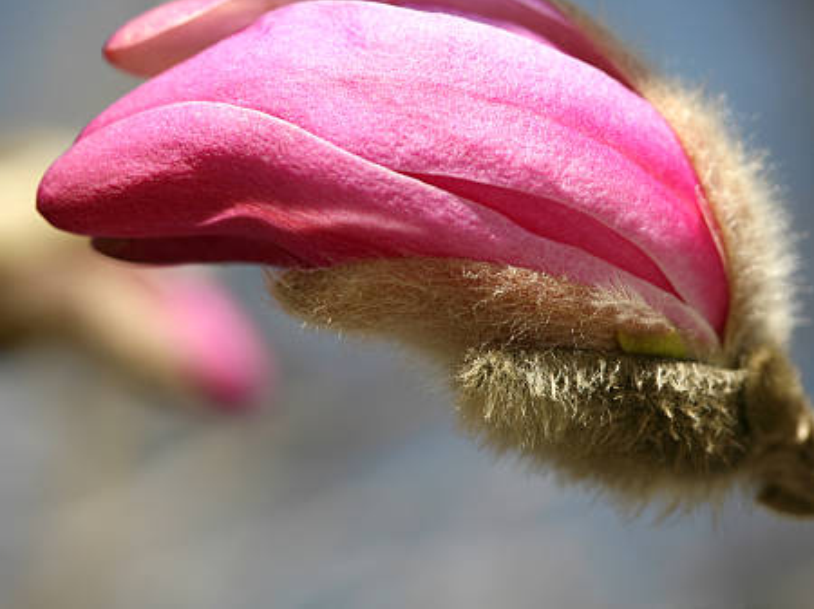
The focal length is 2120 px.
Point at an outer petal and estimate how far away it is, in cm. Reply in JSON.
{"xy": [288, 199], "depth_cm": 12.9}
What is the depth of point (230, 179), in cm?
12.9
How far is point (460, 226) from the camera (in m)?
0.130
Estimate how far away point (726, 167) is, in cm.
14.1
